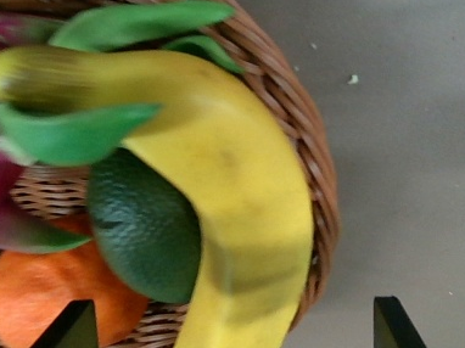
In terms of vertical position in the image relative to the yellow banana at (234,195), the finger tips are further down.
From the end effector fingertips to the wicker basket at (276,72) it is 8 cm.
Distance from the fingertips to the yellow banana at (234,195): 5 cm.
